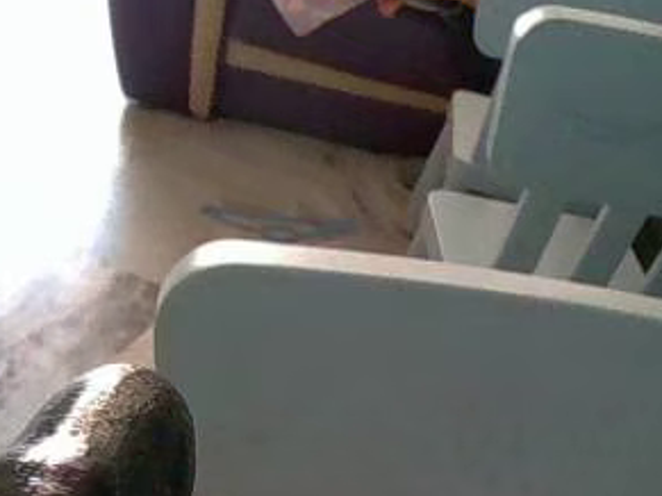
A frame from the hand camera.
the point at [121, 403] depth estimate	9.1 cm
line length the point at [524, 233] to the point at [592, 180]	9.5 cm
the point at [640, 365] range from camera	44.2 cm
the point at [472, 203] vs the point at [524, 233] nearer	the point at [524, 233]
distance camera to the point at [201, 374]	42.6 cm
